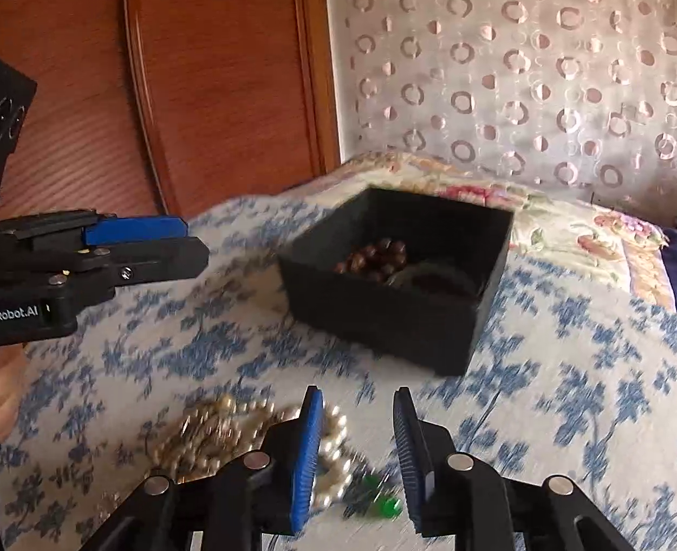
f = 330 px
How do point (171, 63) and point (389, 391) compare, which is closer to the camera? point (389, 391)
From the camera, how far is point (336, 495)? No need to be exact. roughly 5 in
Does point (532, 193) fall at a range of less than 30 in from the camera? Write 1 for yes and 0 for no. 0
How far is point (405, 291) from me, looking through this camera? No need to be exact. roughly 6 in
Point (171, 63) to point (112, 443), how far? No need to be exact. roughly 39 in
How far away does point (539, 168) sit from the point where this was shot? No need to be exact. roughly 65 in
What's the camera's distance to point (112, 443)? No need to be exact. roughly 6 in
